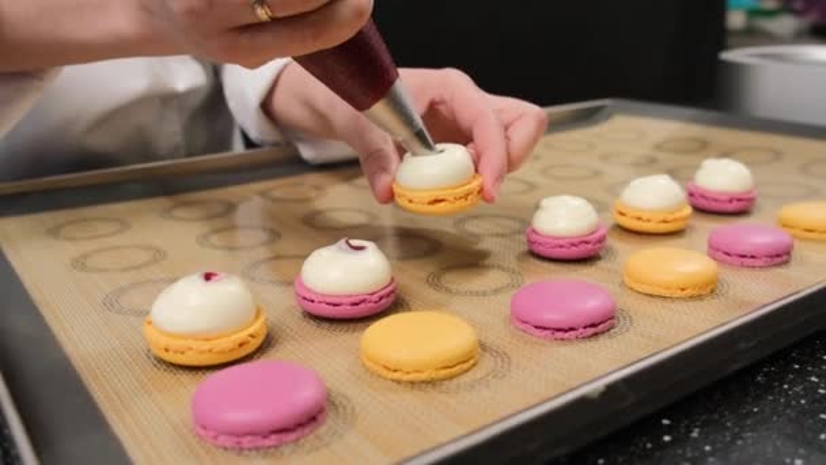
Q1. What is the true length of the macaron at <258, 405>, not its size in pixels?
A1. 46 mm

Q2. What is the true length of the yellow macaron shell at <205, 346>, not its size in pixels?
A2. 42 mm

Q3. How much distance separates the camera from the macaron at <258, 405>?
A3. 418 mm

